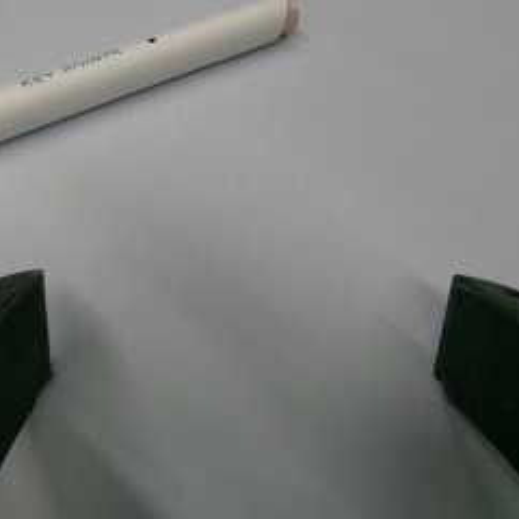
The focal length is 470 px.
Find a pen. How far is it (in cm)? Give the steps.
Position in the image: (33, 102)
Opposite edges: (29, 79), (45, 124)
Size in pixels = √((45 - 29)² + (124 - 79)²) = 48 px
Physical size ≈ 1.2 cm
Depth = focal length · physical size / size in pixels = 470 · 1.2 / 48 = 11.8 cm
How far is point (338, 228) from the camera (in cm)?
11.8
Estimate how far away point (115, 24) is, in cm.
15.3
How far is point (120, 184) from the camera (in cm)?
12.4
